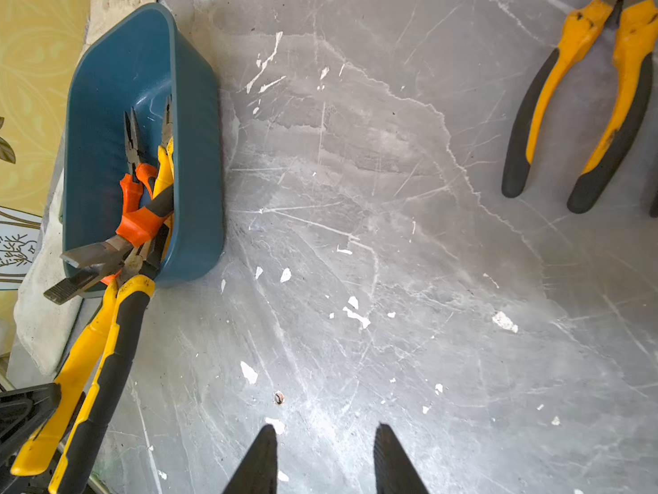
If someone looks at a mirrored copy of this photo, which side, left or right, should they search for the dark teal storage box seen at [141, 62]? Right.
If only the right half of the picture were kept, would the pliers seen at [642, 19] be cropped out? No.
